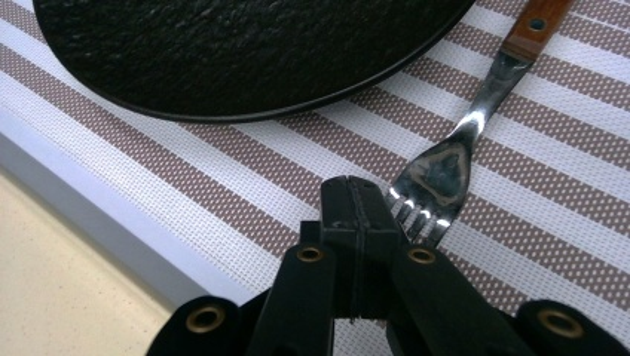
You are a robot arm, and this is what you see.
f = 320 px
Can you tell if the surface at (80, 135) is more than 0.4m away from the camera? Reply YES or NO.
NO.

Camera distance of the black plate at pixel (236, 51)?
0.134m.

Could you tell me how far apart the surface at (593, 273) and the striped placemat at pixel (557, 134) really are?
0.050m.

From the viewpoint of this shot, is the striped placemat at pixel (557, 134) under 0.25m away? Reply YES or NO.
YES.

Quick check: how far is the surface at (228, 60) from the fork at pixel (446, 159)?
0.095m.

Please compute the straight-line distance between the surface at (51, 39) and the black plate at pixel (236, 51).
0.078m.

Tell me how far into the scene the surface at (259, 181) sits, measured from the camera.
0.129m.

